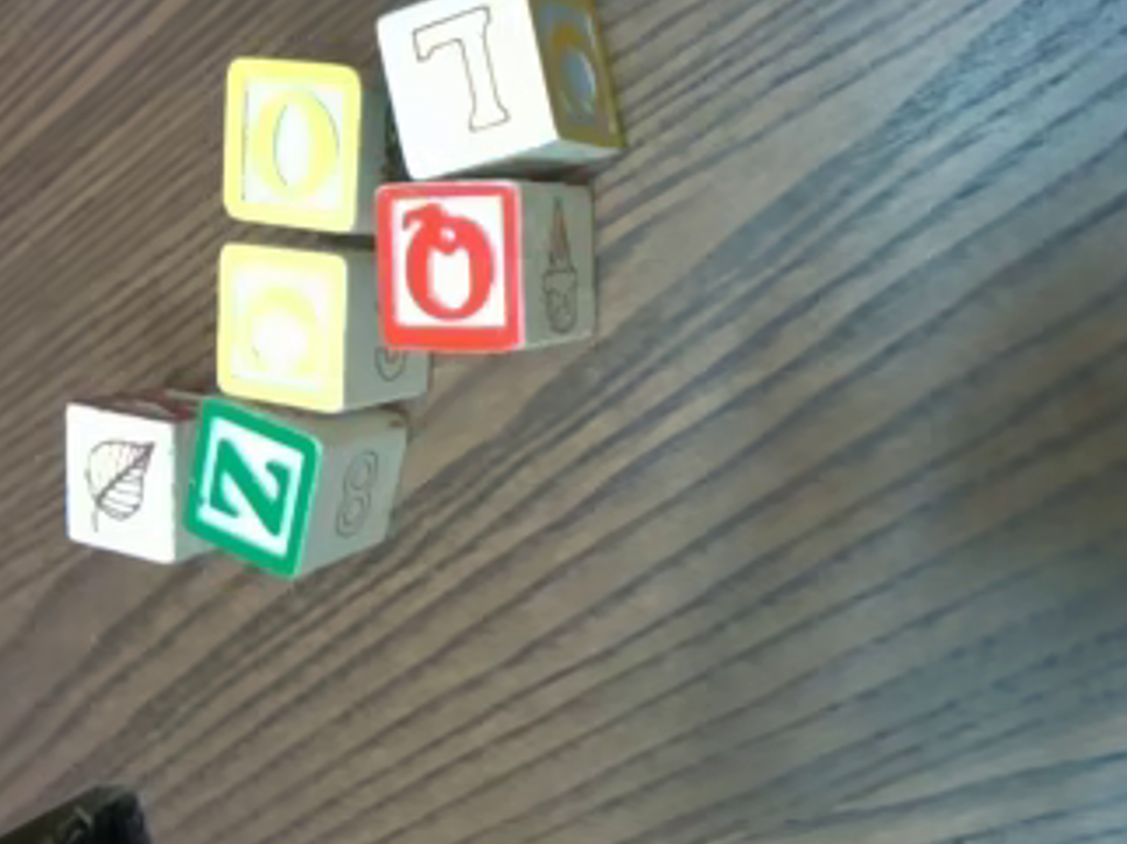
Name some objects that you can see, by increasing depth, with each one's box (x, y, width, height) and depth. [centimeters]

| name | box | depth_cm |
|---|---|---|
| wooden alphabet block | [378, 179, 217, 175] | 19.8 |
| wooden alphabet block | [224, 60, 175, 175] | 20.7 |
| wooden alphabet block | [217, 245, 213, 168] | 21.4 |
| wooden alphabet block | [186, 399, 220, 179] | 22.1 |
| wooden alphabet block | [66, 389, 140, 175] | 23.4 |

